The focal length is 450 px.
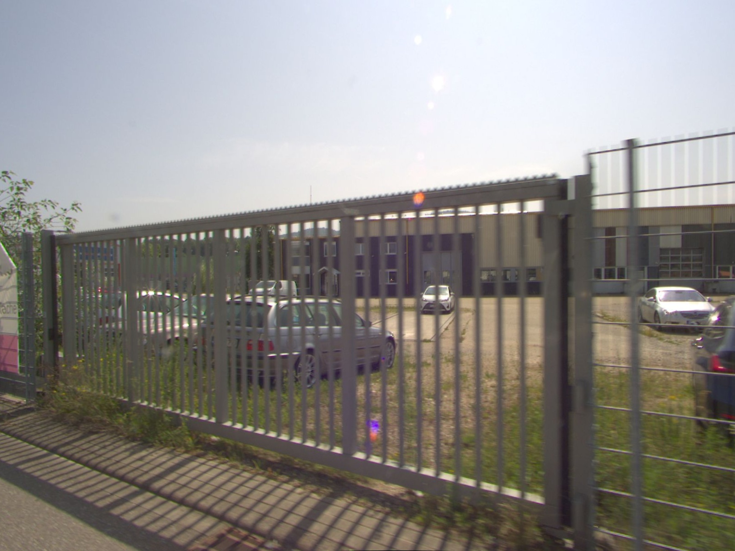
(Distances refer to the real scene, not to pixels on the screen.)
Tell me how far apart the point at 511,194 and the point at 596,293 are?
2.46 ft

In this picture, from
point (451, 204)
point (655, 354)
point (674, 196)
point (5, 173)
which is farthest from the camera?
point (655, 354)

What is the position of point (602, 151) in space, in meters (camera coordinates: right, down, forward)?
(1.11, -0.56, 2.08)

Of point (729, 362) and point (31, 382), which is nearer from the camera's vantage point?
point (729, 362)

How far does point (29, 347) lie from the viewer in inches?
284

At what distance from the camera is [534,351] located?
1188cm

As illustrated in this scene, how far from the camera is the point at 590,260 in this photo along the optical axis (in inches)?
95.9

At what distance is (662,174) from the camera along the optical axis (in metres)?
2.01

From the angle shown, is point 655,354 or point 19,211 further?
point 655,354

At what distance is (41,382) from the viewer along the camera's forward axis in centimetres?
632

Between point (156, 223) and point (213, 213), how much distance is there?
104 centimetres

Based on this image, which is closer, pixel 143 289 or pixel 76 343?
pixel 143 289

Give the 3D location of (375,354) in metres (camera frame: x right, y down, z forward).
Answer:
(0.16, 1.52, 8.94)

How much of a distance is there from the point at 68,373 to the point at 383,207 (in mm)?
4725

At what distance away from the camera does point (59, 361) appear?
5.44 meters

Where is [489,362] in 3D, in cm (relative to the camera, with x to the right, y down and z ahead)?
(276, 191, 1004)

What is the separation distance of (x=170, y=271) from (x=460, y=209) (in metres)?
3.20

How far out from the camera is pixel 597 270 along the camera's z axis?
92.8 inches

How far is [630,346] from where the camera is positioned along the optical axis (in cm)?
1239

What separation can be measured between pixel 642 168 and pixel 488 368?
7.82m

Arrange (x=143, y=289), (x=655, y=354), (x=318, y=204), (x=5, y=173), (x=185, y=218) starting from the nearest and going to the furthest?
(x=318, y=204) < (x=185, y=218) < (x=143, y=289) < (x=5, y=173) < (x=655, y=354)

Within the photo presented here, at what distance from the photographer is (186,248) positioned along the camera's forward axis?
15.4ft

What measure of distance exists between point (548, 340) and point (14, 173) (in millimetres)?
8326
